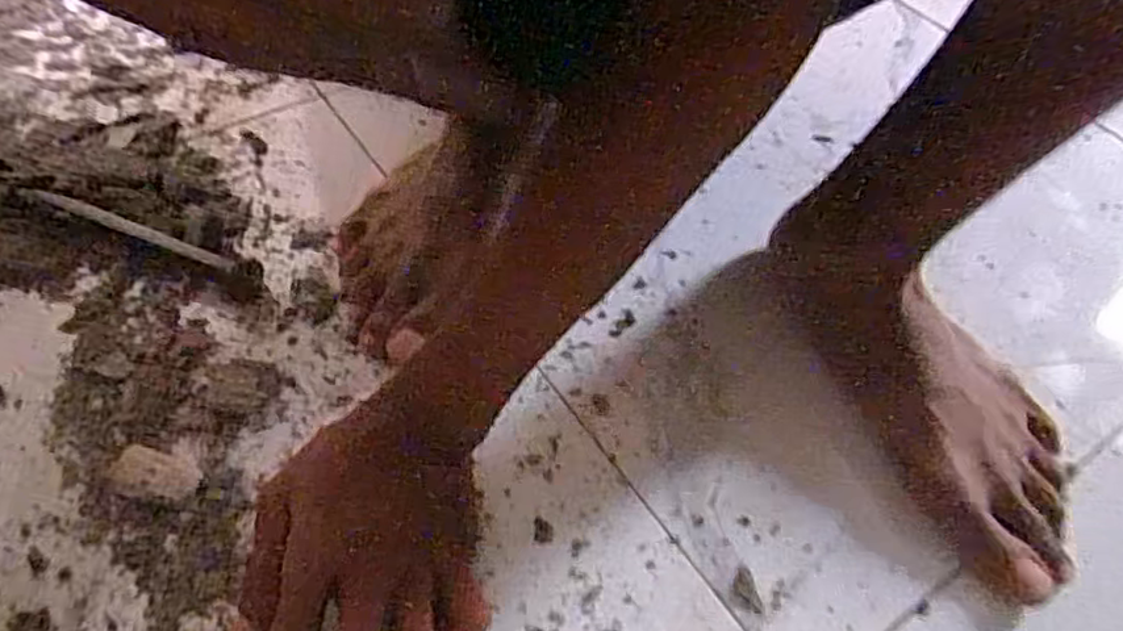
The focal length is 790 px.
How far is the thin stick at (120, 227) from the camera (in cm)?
49.4
